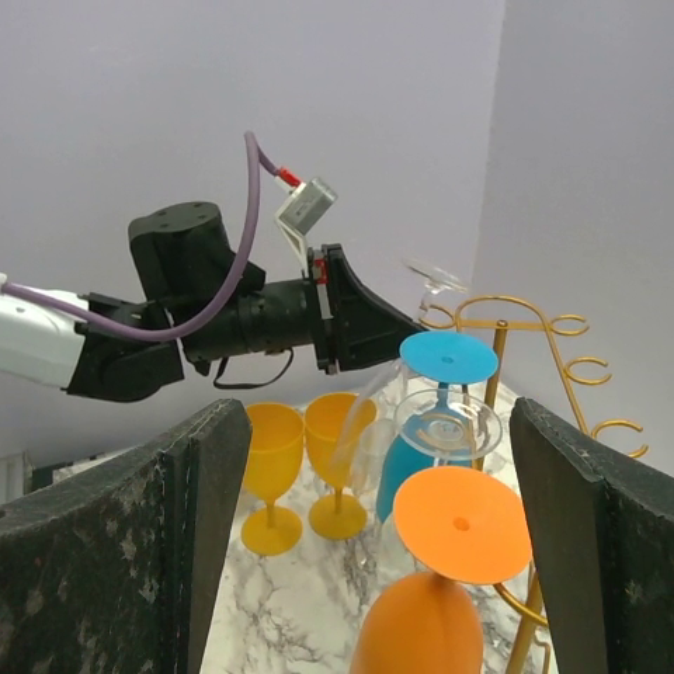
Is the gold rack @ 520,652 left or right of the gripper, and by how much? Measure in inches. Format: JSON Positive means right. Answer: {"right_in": 3}
